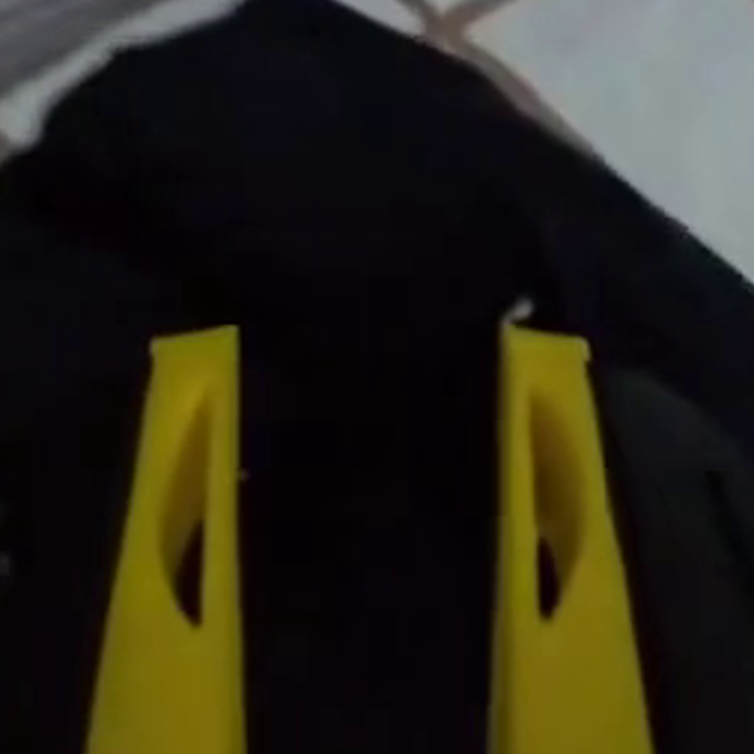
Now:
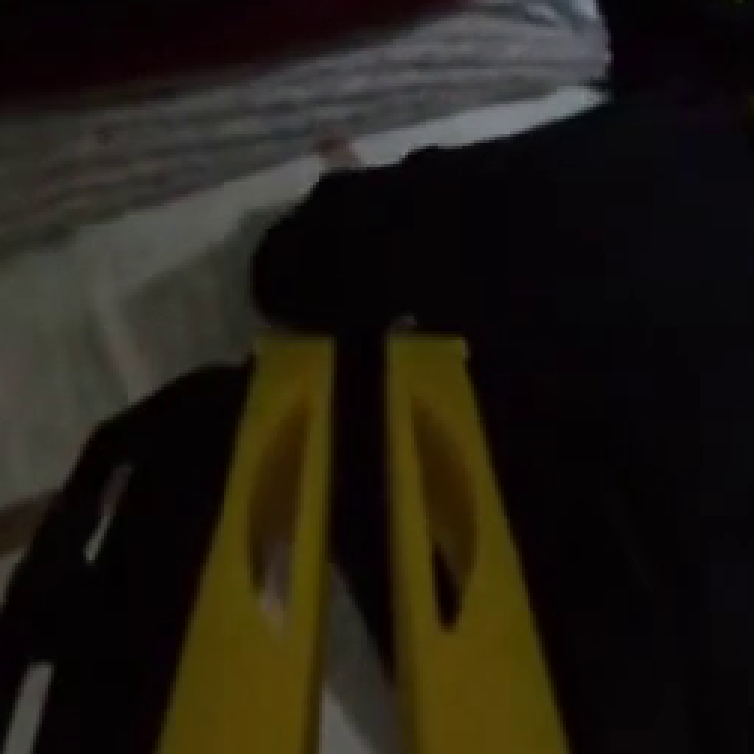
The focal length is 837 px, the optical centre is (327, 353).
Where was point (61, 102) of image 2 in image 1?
out of view
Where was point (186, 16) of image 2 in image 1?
out of view
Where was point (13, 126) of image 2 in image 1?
out of view
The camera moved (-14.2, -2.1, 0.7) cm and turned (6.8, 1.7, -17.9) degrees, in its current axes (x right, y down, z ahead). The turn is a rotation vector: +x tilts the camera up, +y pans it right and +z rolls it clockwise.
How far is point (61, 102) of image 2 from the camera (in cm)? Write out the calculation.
Same point in image 1: out of view, so can't triangulate
Depth ≈ 23.6 cm
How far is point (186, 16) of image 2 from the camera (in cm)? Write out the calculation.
Same point in image 1: out of view, so can't triangulate
Depth ≈ 21.5 cm
